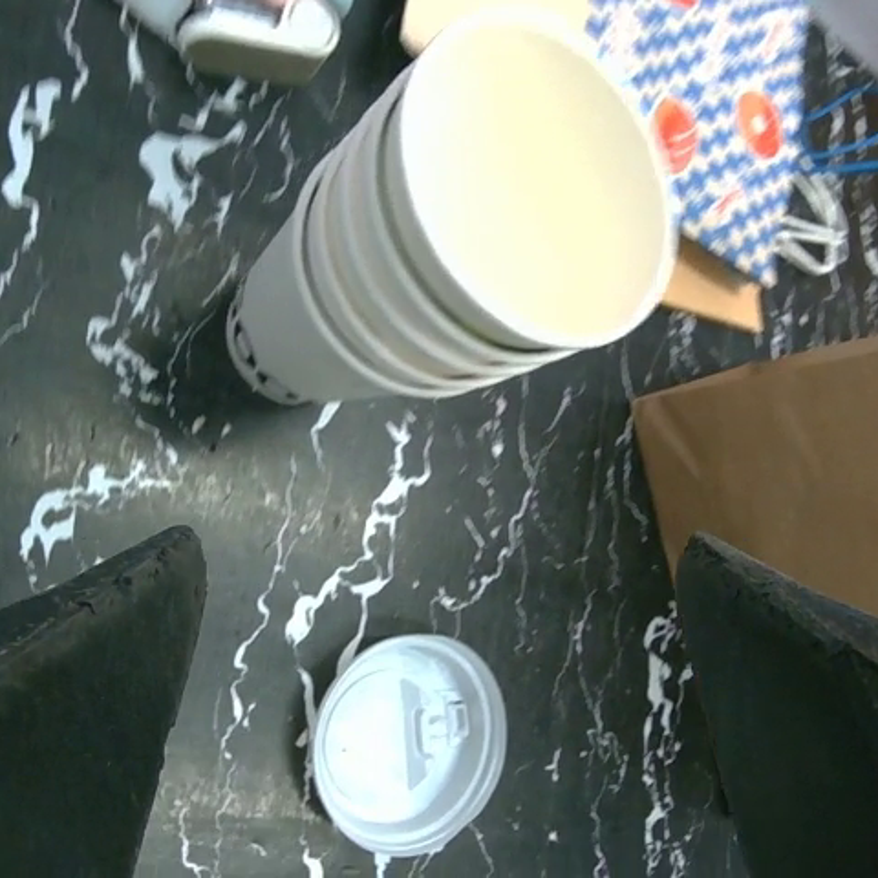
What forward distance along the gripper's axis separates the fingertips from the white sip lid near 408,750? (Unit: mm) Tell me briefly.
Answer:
About 39 mm along the axis.
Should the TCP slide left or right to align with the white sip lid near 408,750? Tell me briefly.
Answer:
Confirmed: left.
